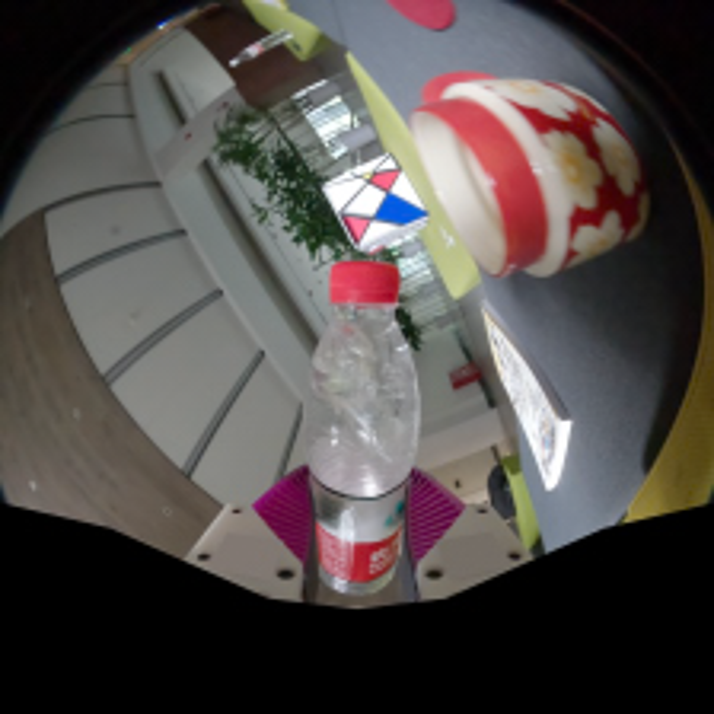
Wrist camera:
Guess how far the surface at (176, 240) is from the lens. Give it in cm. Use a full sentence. The estimated depth of the surface at (176, 240) from the camera is 321.8 cm.
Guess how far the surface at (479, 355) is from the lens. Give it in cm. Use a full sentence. The estimated depth of the surface at (479, 355) from the camera is 416.2 cm.
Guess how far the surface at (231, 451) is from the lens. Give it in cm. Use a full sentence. The estimated depth of the surface at (231, 451) from the camera is 297.6 cm.
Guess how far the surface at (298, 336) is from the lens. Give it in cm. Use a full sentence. The estimated depth of the surface at (298, 336) from the camera is 578.9 cm.
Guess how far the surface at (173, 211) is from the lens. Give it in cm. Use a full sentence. The estimated depth of the surface at (173, 211) from the camera is 322.3 cm.
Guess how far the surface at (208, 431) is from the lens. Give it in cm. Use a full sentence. The estimated depth of the surface at (208, 431) from the camera is 277.2 cm.
